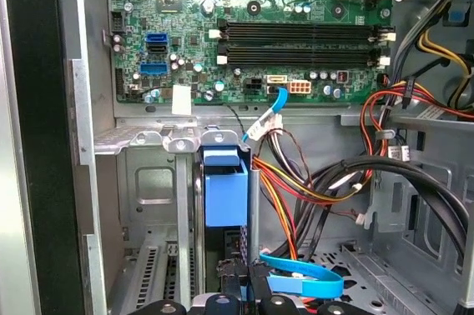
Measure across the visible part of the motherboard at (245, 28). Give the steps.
Physical size ~ 23.9 cm
Edges: (111, 28), (390, 28)
Apparent size = 390 - 111 = 279 px
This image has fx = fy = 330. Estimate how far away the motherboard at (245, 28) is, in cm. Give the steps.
Distance from the camera = focal length * physical size / apparent size = 330 * 23.9 / 279 = 28.3 cm
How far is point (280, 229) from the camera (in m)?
0.333
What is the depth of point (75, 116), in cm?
14.0
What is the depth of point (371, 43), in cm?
29.5
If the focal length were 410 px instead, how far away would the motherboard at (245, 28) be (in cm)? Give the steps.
Distance from the camera = focal length * physical size / apparent size = 410 * 23.9 / 279 = 35.1 cm
